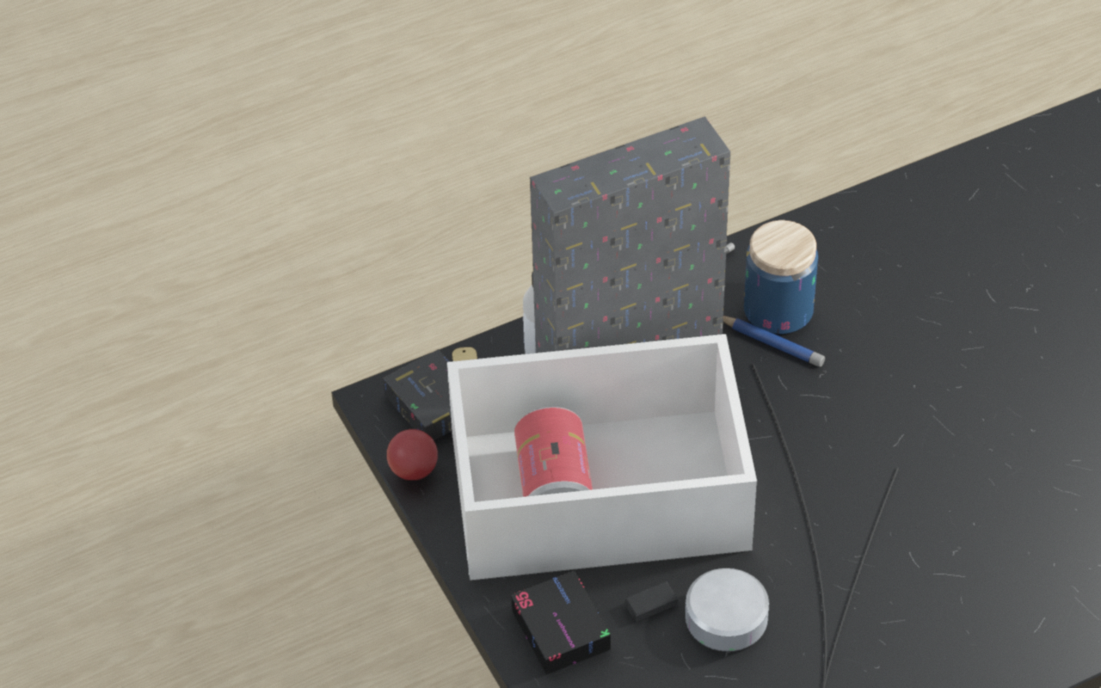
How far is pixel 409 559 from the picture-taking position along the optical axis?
3753 mm

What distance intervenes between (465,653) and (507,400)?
2.749 ft

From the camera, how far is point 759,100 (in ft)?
14.227

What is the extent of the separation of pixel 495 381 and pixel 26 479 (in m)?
1.220

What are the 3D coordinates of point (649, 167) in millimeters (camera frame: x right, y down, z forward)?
(102, -182, 2748)

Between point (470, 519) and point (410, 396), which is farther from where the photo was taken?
point (410, 396)

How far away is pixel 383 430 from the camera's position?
9.669 ft

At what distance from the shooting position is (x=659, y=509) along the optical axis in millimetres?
2759

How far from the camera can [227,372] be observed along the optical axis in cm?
398.1

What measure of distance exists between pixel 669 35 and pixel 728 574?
183.0 cm

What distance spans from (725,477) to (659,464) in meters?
0.172

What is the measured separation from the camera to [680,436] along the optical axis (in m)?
2.930

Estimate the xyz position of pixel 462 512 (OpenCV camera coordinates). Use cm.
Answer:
(-9.4, 18.1, 285.8)

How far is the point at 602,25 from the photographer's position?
14.628ft

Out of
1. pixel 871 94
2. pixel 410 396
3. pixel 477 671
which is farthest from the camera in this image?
pixel 871 94

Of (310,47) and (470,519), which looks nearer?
(470,519)

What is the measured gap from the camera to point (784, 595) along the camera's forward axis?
2.794 meters

